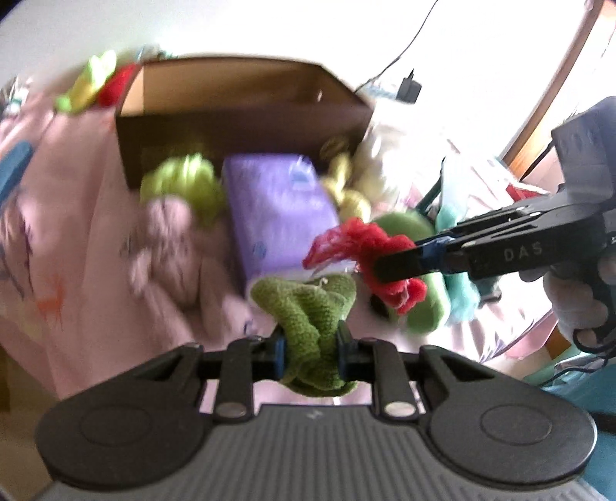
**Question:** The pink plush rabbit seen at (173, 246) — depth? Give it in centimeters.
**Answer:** 22.4 centimeters

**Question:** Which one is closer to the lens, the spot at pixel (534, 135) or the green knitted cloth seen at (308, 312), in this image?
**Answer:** The green knitted cloth seen at (308, 312)

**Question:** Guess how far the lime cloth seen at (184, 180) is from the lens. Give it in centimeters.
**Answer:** 26.7 centimeters

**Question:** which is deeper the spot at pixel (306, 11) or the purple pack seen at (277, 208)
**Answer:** The spot at pixel (306, 11)

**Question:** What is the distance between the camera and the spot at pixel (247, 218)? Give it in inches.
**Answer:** 9.6 inches

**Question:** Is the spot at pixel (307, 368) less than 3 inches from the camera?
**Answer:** No

